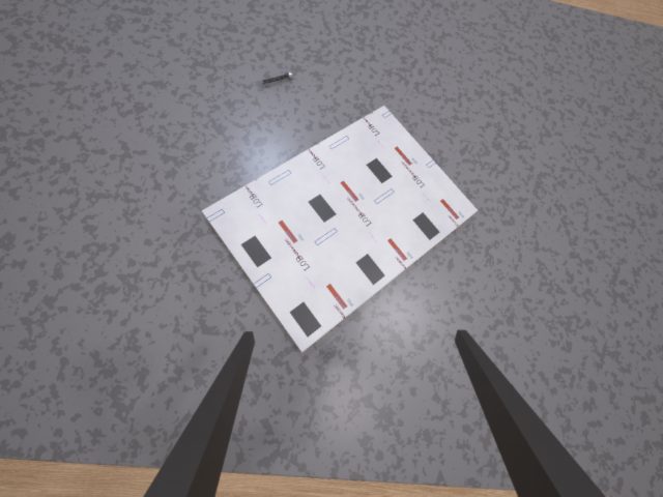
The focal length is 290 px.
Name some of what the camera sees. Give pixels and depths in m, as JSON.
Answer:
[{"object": "bolt", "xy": [279, 78], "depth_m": 0.342}, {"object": "book", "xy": [339, 223], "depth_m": 0.296}]

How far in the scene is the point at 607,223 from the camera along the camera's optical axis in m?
0.35

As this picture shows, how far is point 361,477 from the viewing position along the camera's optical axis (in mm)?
245

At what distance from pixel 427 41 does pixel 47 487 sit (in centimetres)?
148.0

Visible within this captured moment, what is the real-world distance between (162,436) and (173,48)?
404mm

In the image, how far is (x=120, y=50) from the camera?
0.33 metres

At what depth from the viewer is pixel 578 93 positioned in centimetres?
41.0

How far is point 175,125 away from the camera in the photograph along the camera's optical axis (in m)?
0.31

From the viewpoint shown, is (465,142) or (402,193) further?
(465,142)

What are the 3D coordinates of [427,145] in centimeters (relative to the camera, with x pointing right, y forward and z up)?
(11.5, 35.0, 12.4)

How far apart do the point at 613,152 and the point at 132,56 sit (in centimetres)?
61.2

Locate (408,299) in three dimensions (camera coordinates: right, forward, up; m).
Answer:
(0.078, 0.293, -0.052)

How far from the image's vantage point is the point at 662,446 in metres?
0.29

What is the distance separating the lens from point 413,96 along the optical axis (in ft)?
1.21

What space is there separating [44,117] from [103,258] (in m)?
0.17

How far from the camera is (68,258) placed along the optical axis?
26.3 cm

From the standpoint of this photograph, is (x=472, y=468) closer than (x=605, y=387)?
Yes

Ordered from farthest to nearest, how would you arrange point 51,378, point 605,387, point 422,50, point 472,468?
point 422,50 > point 605,387 > point 472,468 > point 51,378
